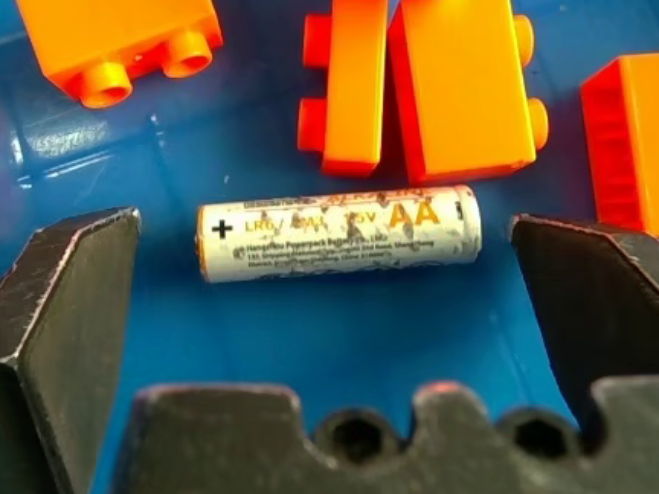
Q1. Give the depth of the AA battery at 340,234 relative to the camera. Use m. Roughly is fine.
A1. It's 0.10 m away.

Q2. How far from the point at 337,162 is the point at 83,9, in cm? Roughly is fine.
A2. About 5 cm.

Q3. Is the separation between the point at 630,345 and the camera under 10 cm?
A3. yes

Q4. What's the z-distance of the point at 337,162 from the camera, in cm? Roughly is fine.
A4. 10 cm or so.

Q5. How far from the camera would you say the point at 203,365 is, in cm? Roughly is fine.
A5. I'd say 11 cm.

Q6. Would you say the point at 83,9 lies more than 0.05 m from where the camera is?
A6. yes

